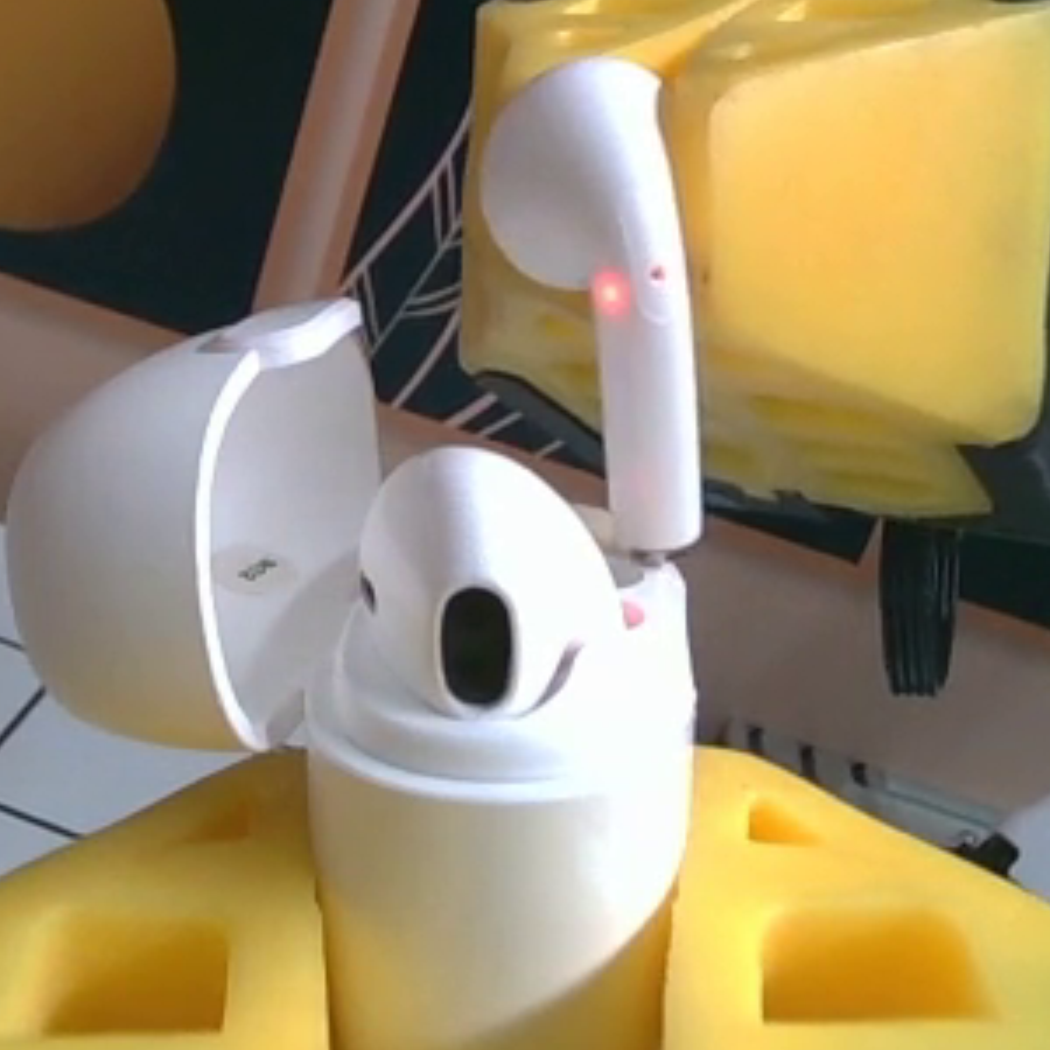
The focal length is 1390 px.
Query: Counting objects from the left edge of the photo, would the lid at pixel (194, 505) be counted before the seated earbud at pixel (488, 582)?
A. no
B. yes
Result: B.
Query: If a flashlight at the lid were aimed straight at the seated earbud at pixel (488, 582), which way across the photo would its beam point, left or right?
A. left
B. right
Result: B.
